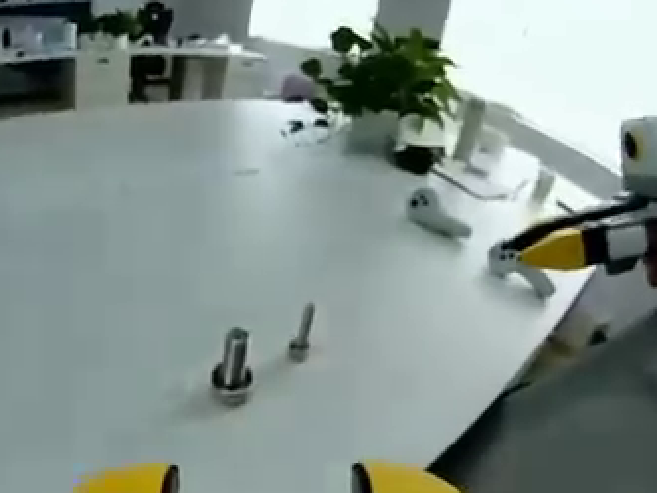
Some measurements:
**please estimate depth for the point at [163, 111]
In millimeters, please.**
1108 millimeters from the camera.

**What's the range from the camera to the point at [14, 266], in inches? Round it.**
The camera is 16 inches from the point at [14, 266].

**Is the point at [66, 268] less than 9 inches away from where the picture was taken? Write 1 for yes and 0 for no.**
0

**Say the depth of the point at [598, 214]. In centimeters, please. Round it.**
About 30 centimeters from the camera.

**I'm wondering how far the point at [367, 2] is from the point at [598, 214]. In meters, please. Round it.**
Somewhere around 3.65 meters.

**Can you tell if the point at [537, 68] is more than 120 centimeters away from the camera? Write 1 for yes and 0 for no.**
1

